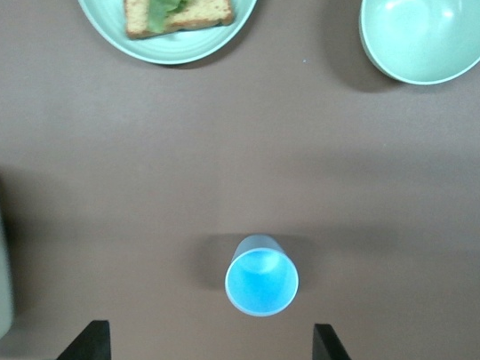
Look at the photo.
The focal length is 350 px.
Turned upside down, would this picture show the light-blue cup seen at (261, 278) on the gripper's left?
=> Yes.
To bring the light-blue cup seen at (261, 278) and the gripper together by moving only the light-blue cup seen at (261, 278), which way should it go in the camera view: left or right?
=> Left.
